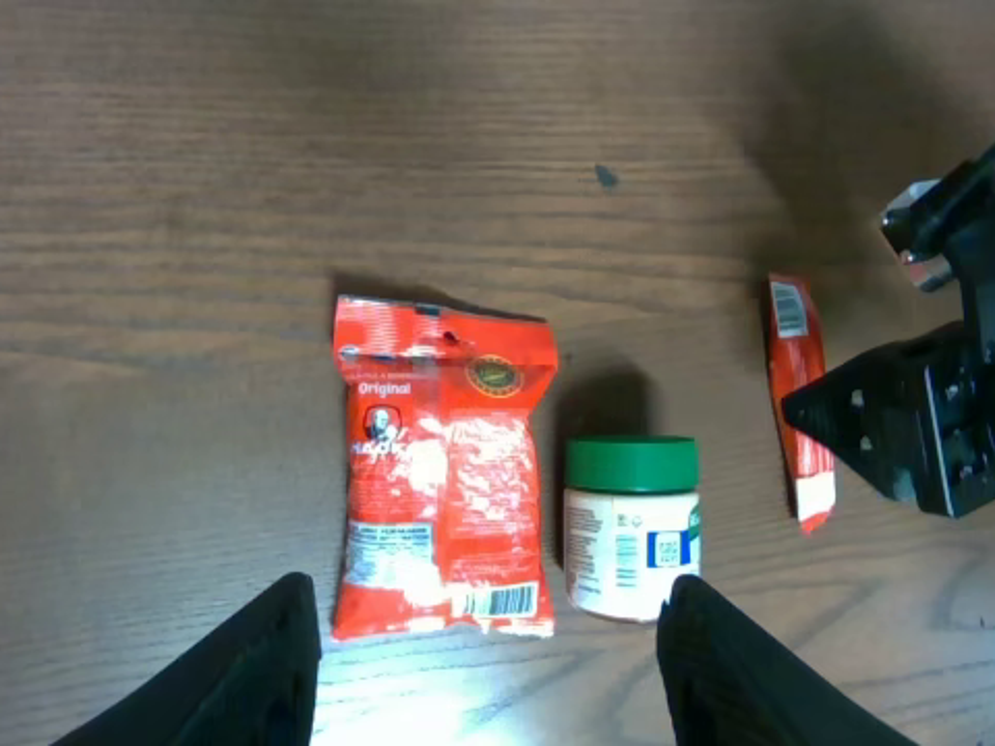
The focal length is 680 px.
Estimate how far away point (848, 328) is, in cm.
42.0
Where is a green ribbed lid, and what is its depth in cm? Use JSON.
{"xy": [641, 465], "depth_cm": 31.4}
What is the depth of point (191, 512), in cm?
32.2
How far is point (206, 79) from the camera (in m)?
0.331
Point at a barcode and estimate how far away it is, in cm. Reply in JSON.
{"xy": [790, 311], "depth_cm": 39.8}
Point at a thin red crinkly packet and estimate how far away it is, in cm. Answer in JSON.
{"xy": [448, 371], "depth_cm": 32.8}
